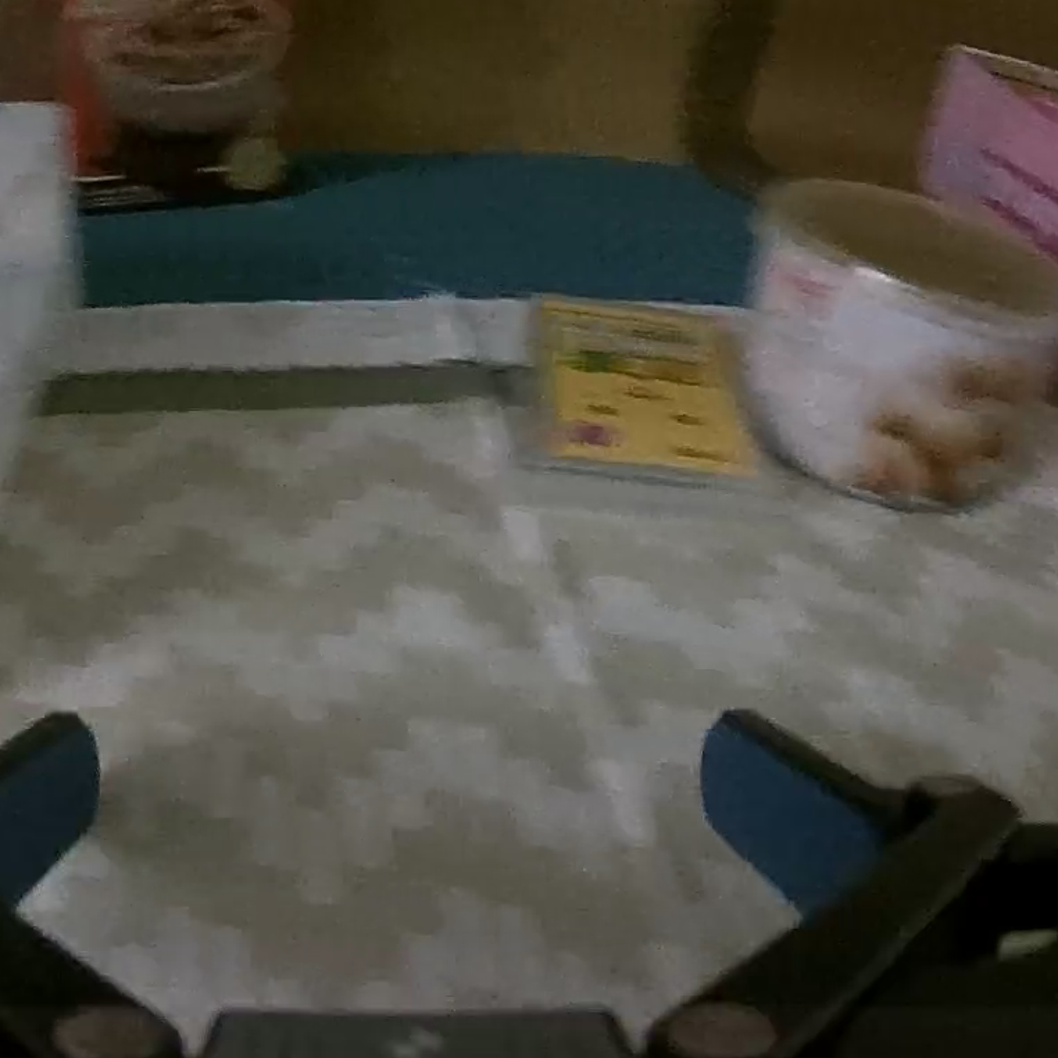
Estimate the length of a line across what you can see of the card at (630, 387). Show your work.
Actual span ≈ 4.9 cm
Edges: (535, 381), (740, 396)
Span in the image = √((740 - 535)² + (396 - 381)²) = 206 px
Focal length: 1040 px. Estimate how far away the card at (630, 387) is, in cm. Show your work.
Distance = focal length · actual span / span in the image = 1040 · 4.9 / 206 = 24.7 cm
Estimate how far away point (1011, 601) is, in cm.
18.8
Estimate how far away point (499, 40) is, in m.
0.440
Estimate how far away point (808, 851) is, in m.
0.103
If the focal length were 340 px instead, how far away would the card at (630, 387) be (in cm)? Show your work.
Distance = focal length · actual span / span in the image = 340 · 4.9 / 206 = 8.1 cm
